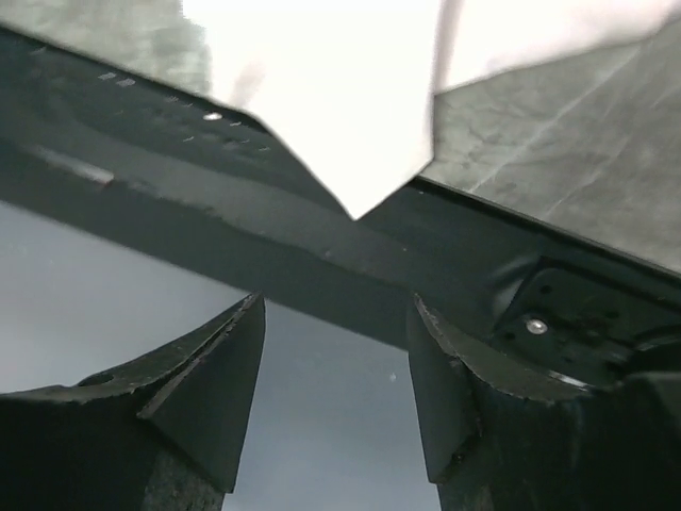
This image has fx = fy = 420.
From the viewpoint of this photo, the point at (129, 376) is 0.08 meters away.
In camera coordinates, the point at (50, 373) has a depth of 0.42 meters.
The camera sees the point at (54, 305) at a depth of 0.35 meters.
